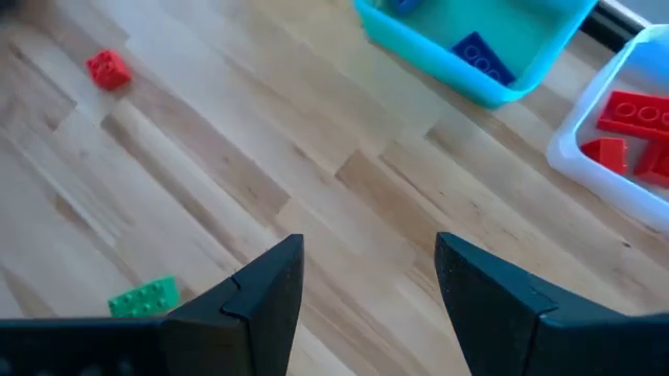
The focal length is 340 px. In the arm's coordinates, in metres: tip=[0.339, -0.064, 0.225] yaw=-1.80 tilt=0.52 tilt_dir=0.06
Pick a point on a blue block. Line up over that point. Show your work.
Blue block: at (473, 50)
Going straight down, the gripper lands at: (389, 238)
Error right in the image ≈ 0.084 m
Error up in the image ≈ 0.185 m
Image right, in the arm's axes = (cos(yaw), sin(yaw)) = (cos(-1.80), sin(-1.80)) = (-0.227, -0.974)
Image up, in the arm's axes = (-sin(yaw), cos(yaw)) = (0.974, -0.227)
Move = error right × image right + error up × image up = 0.084 × (-0.227, -0.974) + 0.185 × (0.974, -0.227) = (0.161, -0.124) m
Goal = tip + move = (0.339, -0.064) + (0.161, -0.124) = (0.500, -0.188) m
Distance to move = √(0.161² + (-0.124)²) = 0.203 m
Lined up before moving (within 0.02 m)? 0.203 ≥ 0.02, so no
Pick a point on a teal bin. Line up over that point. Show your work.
Teal bin: at (526, 27)
Going straight down, the gripper lands at: (389, 238)
Error right in the image ≈ 0.144 m
Error up in the image ≈ 0.219 m
Image right, in the arm's axes = (cos(yaw), sin(yaw)) = (cos(-1.80), sin(-1.80)) = (-0.227, -0.974)
Image up, in the arm's axes = (-sin(yaw), cos(yaw)) = (0.974, -0.227)
Move = error right × image right + error up × image up = 0.144 × (-0.227, -0.974) + 0.219 × (0.974, -0.227) = (0.181, -0.190) m
Goal = tip + move = (0.339, -0.064) + (0.181, -0.190) = (0.520, -0.254) m
Distance to move = √(0.181² + (-0.190)²) = 0.262 m
Lined up before moving (within 0.02 m)? 0.262 ≥ 0.02, so no
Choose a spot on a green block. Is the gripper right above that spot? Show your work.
Green block: at (152, 299)
Going straight down, the gripper lands at: (389, 238)
Error right in the image ≈ -0.239 m
Error up in the image ≈ -0.063 m
Image right, in the arm's axes = (cos(yaw), sin(yaw)) = (cos(-1.80), sin(-1.80)) = (-0.227, -0.974)
Image up, in the arm's axes = (-sin(yaw), cos(yaw)) = (0.974, -0.227)
Move = error right × image right + error up × image up = -0.239 × (-0.227, -0.974) + (-0.063) × (0.974, -0.227) = (-0.007, 0.247) m
Goal = tip + move = (0.339, -0.064) + (-0.007, 0.247) = (0.332, 0.183) m
Distance to move = √((-0.007)² + 0.247²) = 0.247 m
Lined up (within 0.02 m)? 0.247 ≥ 0.02, so no
